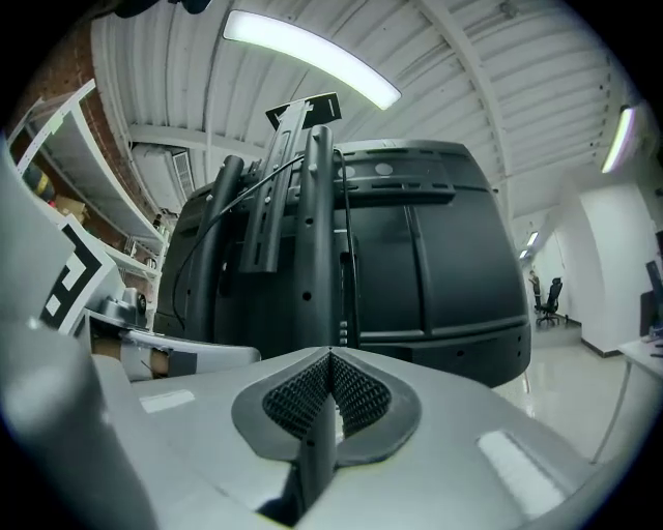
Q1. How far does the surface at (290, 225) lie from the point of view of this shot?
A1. 270 millimeters

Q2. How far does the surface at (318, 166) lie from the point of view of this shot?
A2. 209 millimeters

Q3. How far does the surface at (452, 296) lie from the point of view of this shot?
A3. 243 millimeters

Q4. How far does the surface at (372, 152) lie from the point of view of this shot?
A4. 259 millimeters

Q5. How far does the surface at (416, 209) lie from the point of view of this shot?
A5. 303 millimeters

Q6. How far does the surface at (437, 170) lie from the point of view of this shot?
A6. 226 millimeters

